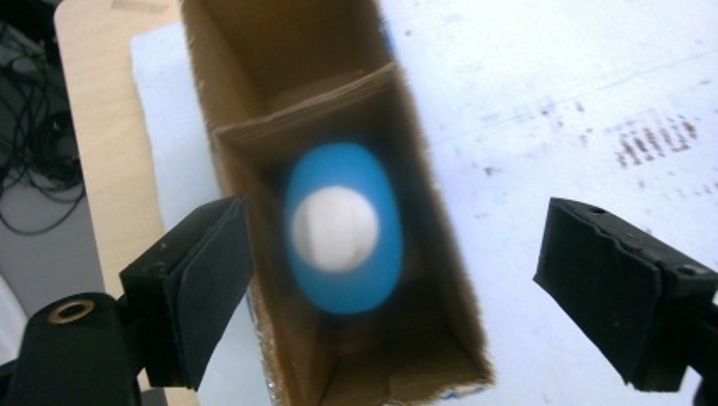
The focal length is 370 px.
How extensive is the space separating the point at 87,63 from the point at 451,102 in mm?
391

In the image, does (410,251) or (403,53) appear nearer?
(410,251)

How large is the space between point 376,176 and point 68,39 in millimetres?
433

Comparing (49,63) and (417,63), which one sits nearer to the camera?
(417,63)

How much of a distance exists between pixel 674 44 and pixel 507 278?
0.871 feet

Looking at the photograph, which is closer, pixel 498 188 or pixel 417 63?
pixel 498 188

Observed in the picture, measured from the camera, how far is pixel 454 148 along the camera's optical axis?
33.6 cm

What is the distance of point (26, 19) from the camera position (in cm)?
95.5

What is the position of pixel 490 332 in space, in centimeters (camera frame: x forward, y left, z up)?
(31.0, -11.1, -10.9)

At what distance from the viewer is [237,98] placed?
24.3cm

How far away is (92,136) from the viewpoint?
386 mm

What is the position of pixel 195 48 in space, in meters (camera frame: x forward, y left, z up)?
(0.192, 0.086, 0.081)

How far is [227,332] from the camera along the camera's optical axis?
331 millimetres

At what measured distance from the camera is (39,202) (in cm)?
108.9

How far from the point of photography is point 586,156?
1.068 feet

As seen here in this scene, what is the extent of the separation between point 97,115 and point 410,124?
0.376m

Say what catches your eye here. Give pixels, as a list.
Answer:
- white cap (342, 229)

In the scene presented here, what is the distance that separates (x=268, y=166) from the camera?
0.737 feet
